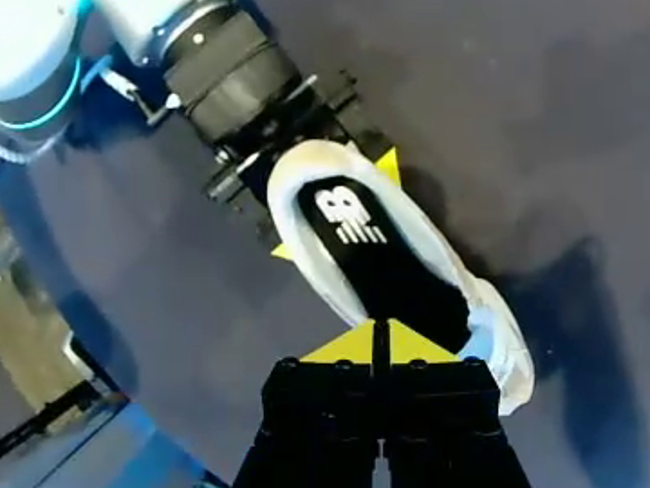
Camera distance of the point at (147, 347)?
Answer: 38.5 cm.
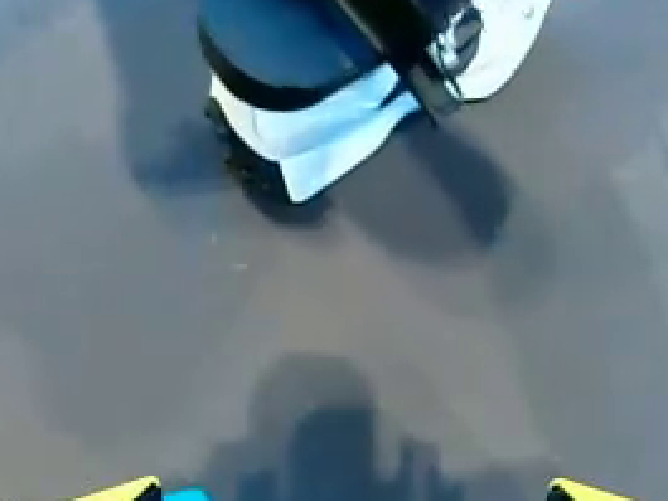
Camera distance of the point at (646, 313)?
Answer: 30.9 cm.
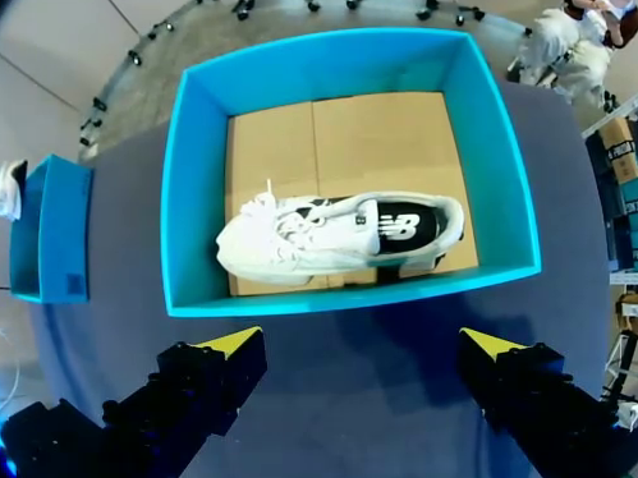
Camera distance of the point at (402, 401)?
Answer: 32.3 cm.
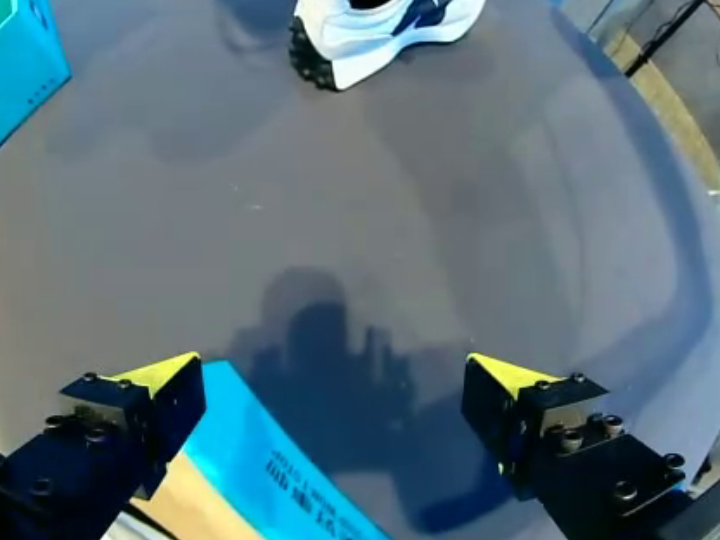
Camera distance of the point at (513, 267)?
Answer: 32.6 cm.
